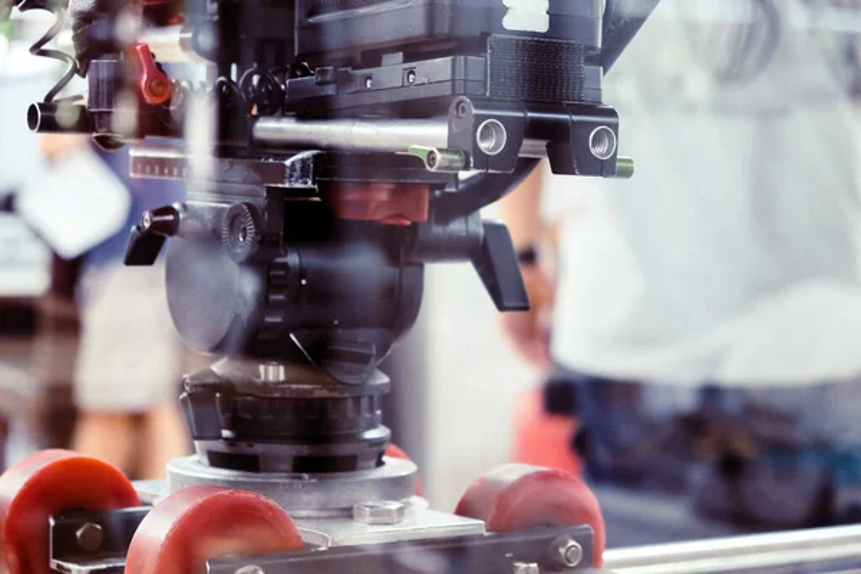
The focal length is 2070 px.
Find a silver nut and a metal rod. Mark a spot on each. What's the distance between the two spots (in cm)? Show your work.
Silver nut: at (379, 513), depth ≈ 114.8 cm
Metal rod: at (365, 135), depth ≈ 106.8 cm
Difference in the image plane ≈ 20.4 cm
Depth difference = 114.8 - 106.8 = 8.0 cm
Distance = sqrt(difference in the image plane^2 + depth difference^2) = sqrt(20.4^2 + 8.0^2) = 21.9 cm
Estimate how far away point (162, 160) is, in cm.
120.4
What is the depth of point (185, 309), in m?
1.177
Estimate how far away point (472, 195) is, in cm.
119.8
